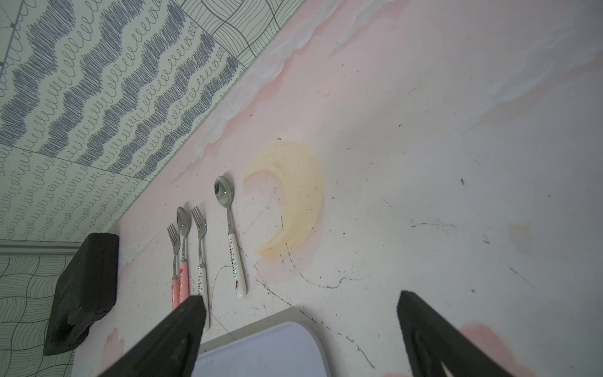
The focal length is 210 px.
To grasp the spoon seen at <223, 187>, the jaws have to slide left.
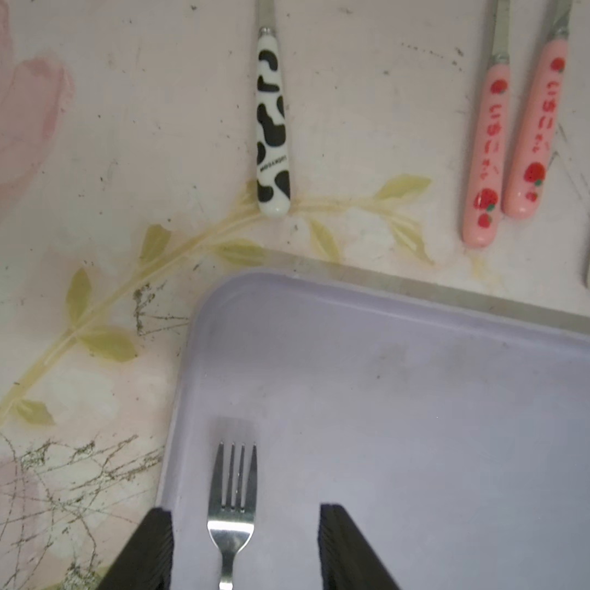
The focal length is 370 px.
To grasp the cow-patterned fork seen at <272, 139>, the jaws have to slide right.
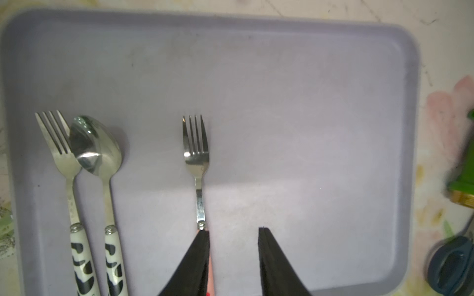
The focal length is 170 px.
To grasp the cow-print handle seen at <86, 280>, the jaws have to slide left.
